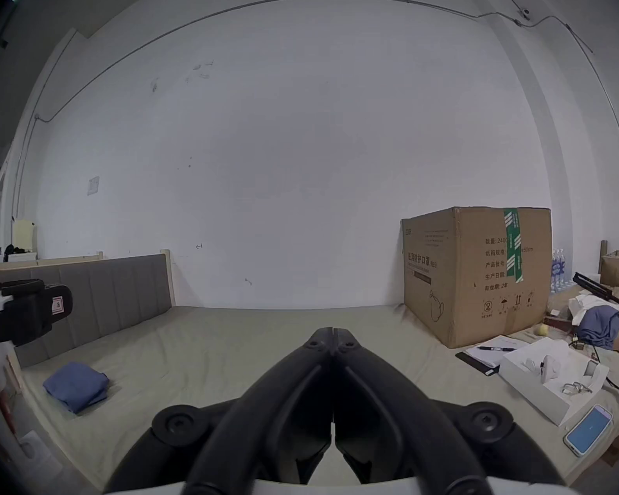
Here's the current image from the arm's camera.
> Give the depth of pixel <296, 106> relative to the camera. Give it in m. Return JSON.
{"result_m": 1.24}
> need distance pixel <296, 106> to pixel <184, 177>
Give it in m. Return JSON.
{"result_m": 0.89}
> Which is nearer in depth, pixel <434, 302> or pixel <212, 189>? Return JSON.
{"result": "pixel <434, 302>"}
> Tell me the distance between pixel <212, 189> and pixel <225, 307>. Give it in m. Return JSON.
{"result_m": 0.75}
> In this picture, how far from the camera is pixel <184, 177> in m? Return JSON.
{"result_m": 1.33}
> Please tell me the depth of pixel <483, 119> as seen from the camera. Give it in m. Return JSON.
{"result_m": 1.10}
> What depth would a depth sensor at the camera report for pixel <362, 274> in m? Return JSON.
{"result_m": 1.25}
